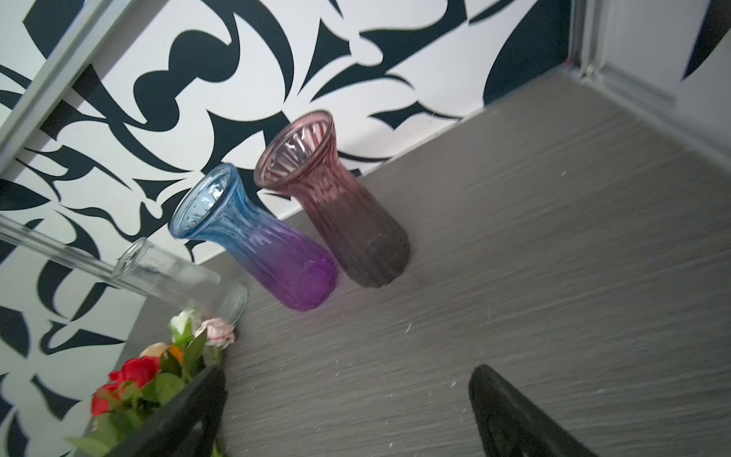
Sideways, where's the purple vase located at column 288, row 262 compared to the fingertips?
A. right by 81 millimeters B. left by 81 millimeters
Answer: B. left by 81 millimeters
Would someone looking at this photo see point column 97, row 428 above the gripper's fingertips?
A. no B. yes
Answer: A. no
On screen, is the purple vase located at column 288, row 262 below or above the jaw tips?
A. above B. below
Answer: A. above
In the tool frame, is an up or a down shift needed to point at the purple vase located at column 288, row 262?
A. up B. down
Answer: B. down
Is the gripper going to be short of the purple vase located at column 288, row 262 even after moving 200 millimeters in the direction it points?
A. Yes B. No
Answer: A. Yes
